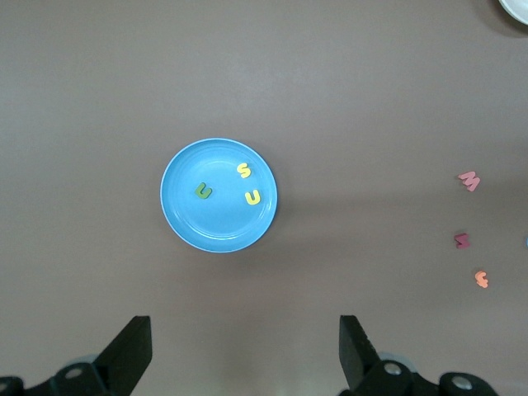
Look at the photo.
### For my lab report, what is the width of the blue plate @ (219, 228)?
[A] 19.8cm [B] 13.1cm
A

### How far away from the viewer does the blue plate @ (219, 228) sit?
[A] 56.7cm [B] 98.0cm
A

